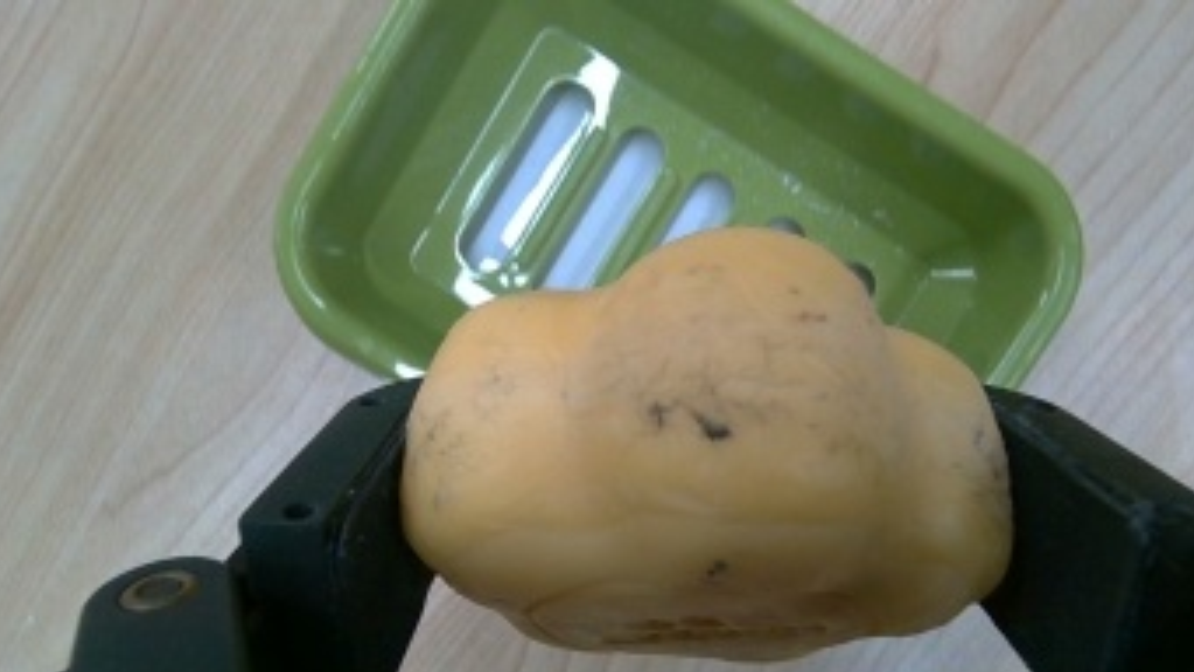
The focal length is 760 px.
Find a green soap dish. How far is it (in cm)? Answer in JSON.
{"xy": [551, 131], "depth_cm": 15.7}
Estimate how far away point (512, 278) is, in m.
0.162
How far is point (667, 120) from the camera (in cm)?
15.4
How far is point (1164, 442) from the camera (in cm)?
17.3
